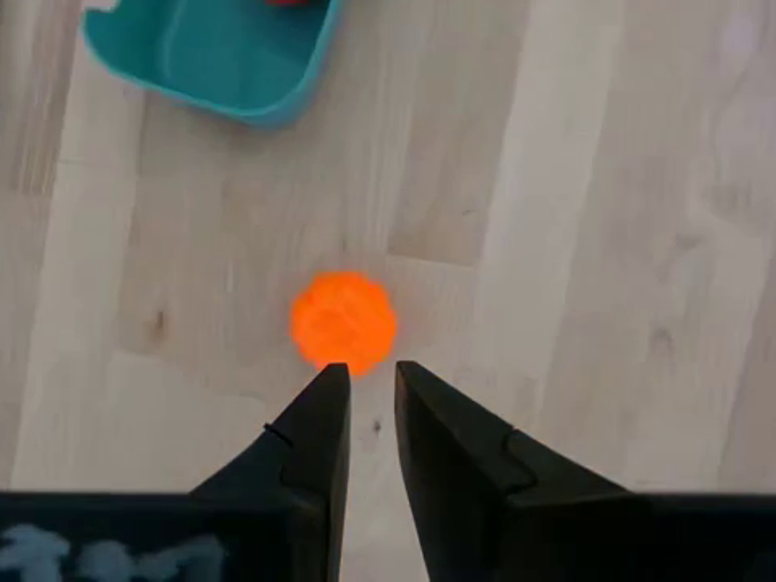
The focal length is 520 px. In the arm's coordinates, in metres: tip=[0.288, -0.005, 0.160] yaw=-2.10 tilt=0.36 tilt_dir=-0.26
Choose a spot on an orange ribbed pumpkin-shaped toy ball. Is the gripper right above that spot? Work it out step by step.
Orange ribbed pumpkin-shaped toy ball: pixel (343, 317)
Going straight down, the gripper lands at: (369, 323)
Error right in the picture ≈ -0.013 m
Error up in the picture ≈ 0.003 m
Picture right, in the arm's axes = (cos(yaw), sin(yaw)) = (cos(-2.10), sin(-2.10)) = (-0.505, -0.863)
Picture up, in the arm's axes = (-sin(yaw), cos(yaw)) = (0.863, -0.505)
Move = error right · picture right + error up · picture up = -0.013 · (-0.505, -0.863) + 0.003 · (0.863, -0.505) = (0.009, 0.010) m
Target = tip + move = (0.288, -0.005) + (0.009, 0.010) = (0.297, 0.005) m
Length of the move = √(0.009² + 0.010²) = 0.013 m
Lined up (within 0.02 m)? 0.013 < 0.02, so yes
